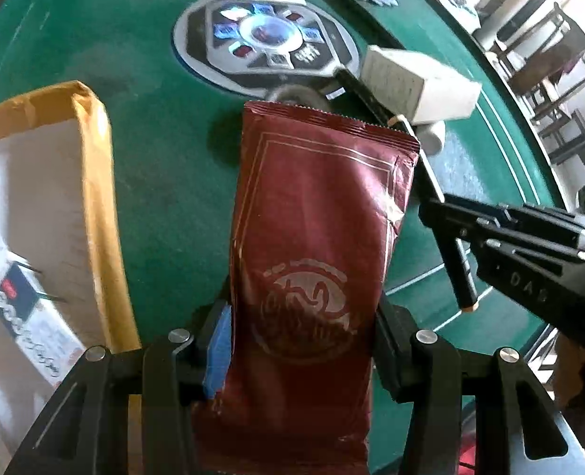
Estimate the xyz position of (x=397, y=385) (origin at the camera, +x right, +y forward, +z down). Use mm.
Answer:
(28, 69, 41)

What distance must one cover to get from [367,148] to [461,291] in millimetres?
126

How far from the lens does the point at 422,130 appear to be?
0.22m

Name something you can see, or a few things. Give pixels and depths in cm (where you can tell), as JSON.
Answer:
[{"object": "open cardboard box", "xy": [92, 169], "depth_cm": 12.6}, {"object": "green felt table", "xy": [153, 169], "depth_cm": 17.7}, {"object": "small printed carton", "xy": [28, 315]}, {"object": "dark red foil pouch", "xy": [319, 244], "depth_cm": 10.3}]

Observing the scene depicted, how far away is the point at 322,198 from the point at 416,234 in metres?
0.14

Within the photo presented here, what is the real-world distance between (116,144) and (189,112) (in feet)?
0.20

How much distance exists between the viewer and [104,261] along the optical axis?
12.4 centimetres

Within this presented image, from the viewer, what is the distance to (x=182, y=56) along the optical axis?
205 mm

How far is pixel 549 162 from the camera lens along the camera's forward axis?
0.33m

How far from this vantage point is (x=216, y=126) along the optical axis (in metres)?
0.20

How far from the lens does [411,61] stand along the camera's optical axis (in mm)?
205

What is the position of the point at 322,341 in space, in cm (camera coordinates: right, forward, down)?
(1.0, 9.8, 3.7)

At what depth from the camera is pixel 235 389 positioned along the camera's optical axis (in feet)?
0.32

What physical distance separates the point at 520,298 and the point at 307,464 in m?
0.11

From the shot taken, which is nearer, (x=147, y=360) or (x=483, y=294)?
(x=147, y=360)

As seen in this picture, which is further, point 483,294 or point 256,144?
point 483,294

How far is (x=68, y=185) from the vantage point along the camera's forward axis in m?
0.15

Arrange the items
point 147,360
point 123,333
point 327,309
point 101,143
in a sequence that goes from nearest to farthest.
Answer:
1. point 147,360
2. point 327,309
3. point 123,333
4. point 101,143
